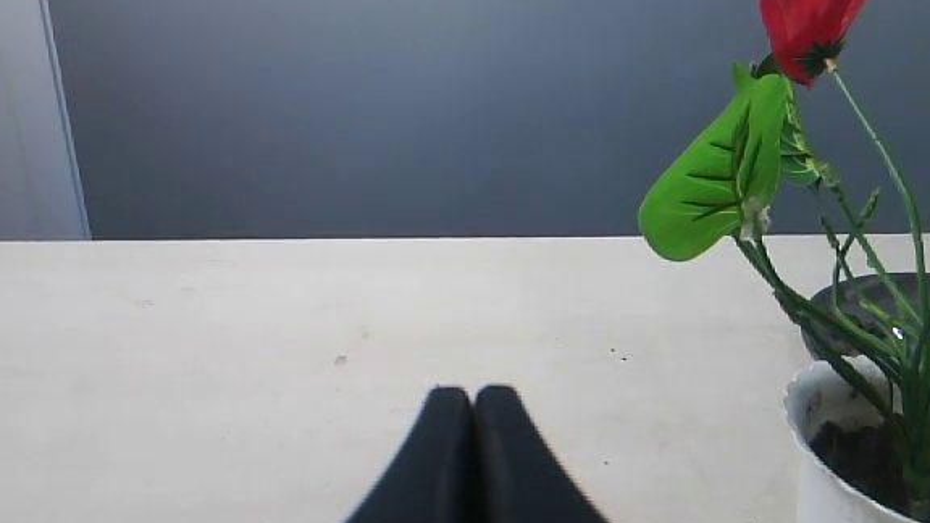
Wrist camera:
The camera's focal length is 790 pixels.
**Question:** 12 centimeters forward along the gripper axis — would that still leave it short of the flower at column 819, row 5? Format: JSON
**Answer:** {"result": true}

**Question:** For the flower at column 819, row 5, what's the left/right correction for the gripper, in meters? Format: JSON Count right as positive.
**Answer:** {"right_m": 0.157}

